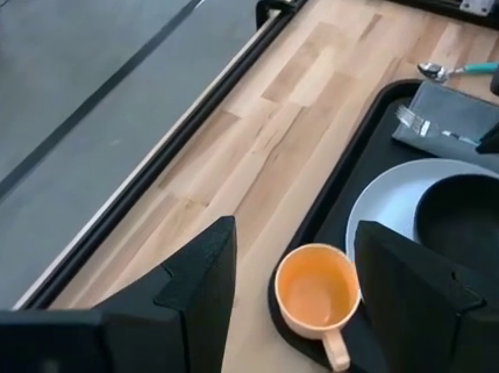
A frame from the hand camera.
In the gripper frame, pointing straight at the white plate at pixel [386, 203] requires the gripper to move down.
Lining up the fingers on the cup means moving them 2.1 inches to the right and 9.0 inches down.
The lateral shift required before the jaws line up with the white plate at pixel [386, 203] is 6.2 inches to the right.
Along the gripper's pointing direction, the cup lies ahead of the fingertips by 10.8 inches.
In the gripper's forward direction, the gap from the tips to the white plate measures 14.5 inches.
